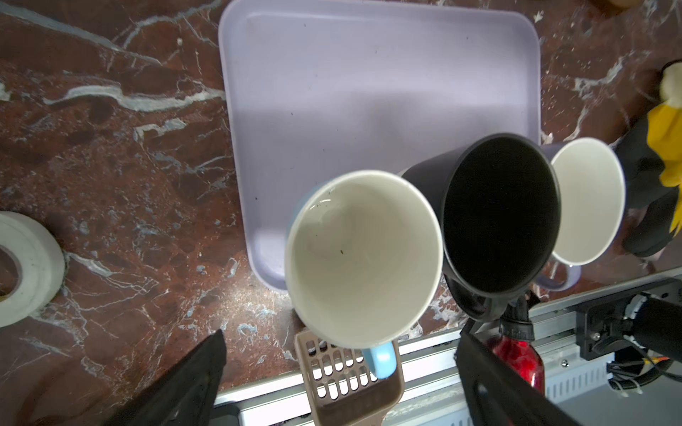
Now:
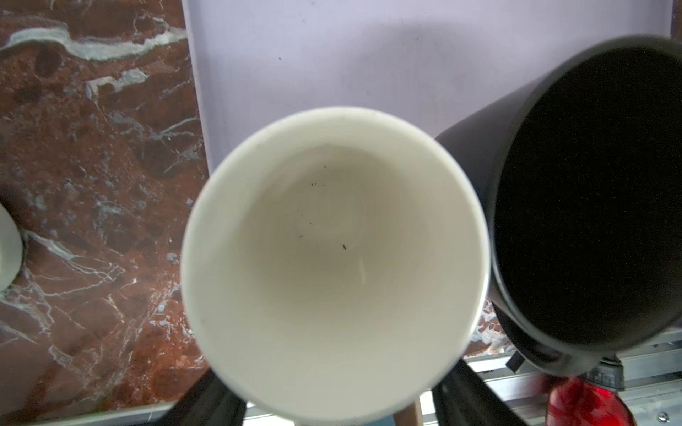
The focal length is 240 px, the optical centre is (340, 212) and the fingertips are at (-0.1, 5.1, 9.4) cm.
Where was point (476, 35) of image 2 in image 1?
[427, 100]
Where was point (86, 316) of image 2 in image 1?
[120, 326]
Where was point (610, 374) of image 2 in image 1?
[525, 330]
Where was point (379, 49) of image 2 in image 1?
[363, 109]
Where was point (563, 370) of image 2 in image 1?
[488, 316]
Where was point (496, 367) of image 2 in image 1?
[453, 338]
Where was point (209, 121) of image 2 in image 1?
[241, 159]
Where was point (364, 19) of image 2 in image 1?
[352, 88]
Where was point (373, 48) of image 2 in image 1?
[358, 108]
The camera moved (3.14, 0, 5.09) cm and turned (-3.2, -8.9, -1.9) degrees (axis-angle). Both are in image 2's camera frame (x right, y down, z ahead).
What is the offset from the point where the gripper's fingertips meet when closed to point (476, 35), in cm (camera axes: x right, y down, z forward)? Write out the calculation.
In image 1: (427, 100)
Lens distortion: small
With the camera's turn undone = (427, 100) rotated by (3.2, 8.9, 1.9) degrees = (480, 78)
Shift in y = 78 − 35 = 43 px
Pixels from centre = 78 − 212 = -134 px
Depth = (focal length × move down − pixels from centre × move ahead) / shift = (240 × 0 − (-134) × 5.09) / 43 = (0 − (-682.06)) / 43 = 682.06 / 43 = 15.9 cm
Right of the camera ≈ 9.1 cm
Down from the camera ≈ -11.0 cm
From the fingertips = (right, down, depth) − fingertips = (9.1, -11.0, 15.9) − (-0.1, 5.1, 9.4) = (9.2, -16.1, 6.5) cm
Between the fingers? no
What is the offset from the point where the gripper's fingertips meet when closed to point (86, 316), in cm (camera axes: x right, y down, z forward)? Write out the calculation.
In image 1: (120, 326)
Lens distortion: small
With the camera's turn undone = (120, 326) rotated by (3.2, 8.9, 1.9) degrees = (181, 292)
Shift in x = 181 − 86 = 95 px
Pixels from centre = 181 − 340 = -159 px
Depth = (focal length × move right − pixels from centre × move ahead) / shift = (240 × 3.14 − (-159) × 5.09) / 95 = (753.6 − (-809.31)) / 95 = 1562.91 / 95 = 16.5 cm
Right of the camera ≈ -17.5 cm
Down from the camera ≈ 6.7 cm
From the fingertips = (right, down, depth) − fingertips = (-17.5, 6.7, 16.5) − (-0.1, 5.1, 9.4) = (-17.4, 1.6, 7.1) cm
Between the fingers? no
